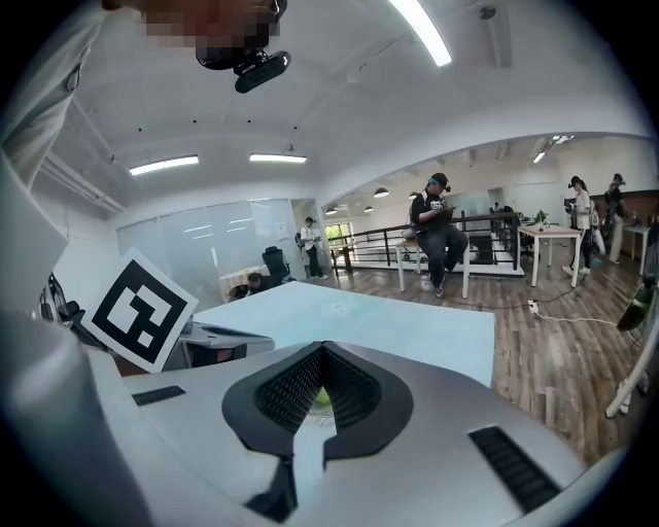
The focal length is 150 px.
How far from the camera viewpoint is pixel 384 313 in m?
0.515

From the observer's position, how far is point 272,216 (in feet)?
11.745

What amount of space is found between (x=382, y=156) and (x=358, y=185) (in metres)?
0.826

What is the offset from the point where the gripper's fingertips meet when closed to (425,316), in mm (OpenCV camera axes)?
(310, 111, 321)

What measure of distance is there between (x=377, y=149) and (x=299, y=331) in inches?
138.76

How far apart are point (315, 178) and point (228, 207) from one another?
2570 millimetres

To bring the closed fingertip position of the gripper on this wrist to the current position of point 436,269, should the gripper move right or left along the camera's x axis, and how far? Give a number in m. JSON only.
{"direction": "right", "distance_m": 1.210}

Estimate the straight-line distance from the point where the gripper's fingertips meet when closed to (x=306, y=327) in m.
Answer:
0.463

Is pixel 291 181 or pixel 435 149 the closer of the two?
pixel 435 149

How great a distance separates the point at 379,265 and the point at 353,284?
1094 mm

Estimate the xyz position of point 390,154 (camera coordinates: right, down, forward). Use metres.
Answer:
(1.190, -2.108, 2.520)

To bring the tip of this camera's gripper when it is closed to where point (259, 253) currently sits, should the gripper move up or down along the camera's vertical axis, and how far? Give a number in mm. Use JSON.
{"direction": "up", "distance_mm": 297}

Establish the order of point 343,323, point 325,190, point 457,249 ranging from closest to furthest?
point 343,323 < point 457,249 < point 325,190

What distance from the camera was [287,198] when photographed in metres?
3.774

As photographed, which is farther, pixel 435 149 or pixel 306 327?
pixel 435 149

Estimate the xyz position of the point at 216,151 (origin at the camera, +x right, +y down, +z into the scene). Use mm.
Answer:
(-2350, -2361, 2415)

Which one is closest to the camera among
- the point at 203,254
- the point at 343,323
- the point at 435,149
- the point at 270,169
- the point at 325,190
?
the point at 343,323

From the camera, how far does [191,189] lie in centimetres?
244.0

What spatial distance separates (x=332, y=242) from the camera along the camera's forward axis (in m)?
4.967

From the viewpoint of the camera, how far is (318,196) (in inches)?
170.30

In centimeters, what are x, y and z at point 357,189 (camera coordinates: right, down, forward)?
(69.3, -178.8, 349.3)

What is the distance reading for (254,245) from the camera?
334.9 centimetres

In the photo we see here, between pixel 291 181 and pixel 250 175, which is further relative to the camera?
pixel 291 181

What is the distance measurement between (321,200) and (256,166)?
78.11 inches

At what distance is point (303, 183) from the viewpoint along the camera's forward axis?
4011 mm

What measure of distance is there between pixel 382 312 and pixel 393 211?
6076 mm

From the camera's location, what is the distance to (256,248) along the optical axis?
11.092ft
